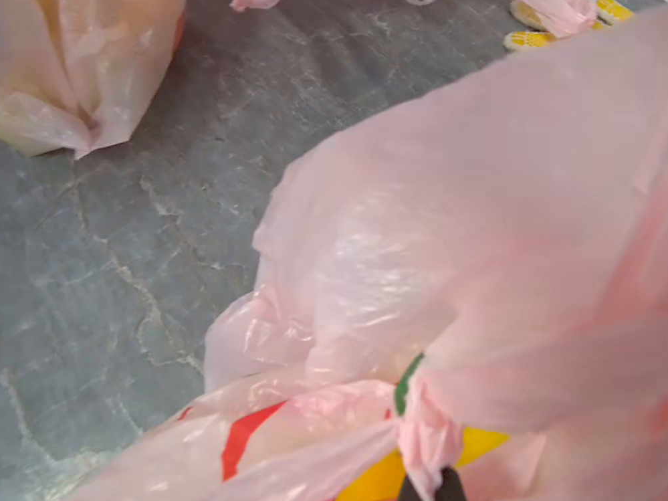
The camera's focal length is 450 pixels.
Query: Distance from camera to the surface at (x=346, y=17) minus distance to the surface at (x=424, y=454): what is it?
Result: About 0.322 m further away.
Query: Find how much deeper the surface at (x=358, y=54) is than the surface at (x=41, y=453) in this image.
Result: Depth difference is 0.130 m.
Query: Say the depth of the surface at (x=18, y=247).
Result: The depth is 0.313 m.
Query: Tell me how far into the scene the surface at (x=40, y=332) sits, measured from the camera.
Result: Estimated at 0.287 m.
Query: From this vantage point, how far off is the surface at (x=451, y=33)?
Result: Its depth is about 0.401 m.
